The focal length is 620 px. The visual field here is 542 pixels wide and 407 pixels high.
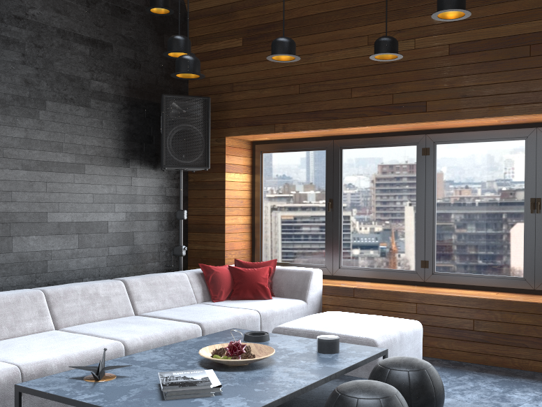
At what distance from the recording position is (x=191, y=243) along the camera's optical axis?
21.6 feet

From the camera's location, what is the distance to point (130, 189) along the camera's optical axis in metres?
5.96

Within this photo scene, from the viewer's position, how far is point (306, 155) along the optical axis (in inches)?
249

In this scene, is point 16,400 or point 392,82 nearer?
point 16,400

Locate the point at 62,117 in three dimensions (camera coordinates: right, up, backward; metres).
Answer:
(-1.76, 0.72, -5.34)

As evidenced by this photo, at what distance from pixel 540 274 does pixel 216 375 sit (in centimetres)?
323

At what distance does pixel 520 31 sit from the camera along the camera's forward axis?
4.70 metres

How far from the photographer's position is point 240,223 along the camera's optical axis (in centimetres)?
654

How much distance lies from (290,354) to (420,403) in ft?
2.49

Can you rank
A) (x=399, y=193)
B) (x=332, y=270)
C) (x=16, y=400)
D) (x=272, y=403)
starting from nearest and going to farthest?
(x=272, y=403), (x=16, y=400), (x=399, y=193), (x=332, y=270)

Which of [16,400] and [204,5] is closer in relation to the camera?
[16,400]

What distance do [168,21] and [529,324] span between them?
4449mm

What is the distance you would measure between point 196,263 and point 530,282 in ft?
10.8

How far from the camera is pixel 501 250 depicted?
17.1 feet

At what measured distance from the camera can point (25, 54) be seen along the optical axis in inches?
199

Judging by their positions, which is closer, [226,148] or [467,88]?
[467,88]

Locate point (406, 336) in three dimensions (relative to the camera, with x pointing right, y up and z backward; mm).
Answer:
(905, -891, -4088)

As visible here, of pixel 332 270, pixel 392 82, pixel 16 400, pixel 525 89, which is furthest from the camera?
pixel 332 270

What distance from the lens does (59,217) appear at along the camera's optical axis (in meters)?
5.31

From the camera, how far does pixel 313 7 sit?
576 cm

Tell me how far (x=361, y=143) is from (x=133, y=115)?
2194 mm

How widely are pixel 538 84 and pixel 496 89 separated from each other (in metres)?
0.31

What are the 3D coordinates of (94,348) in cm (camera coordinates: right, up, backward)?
(-100, -82, -355)
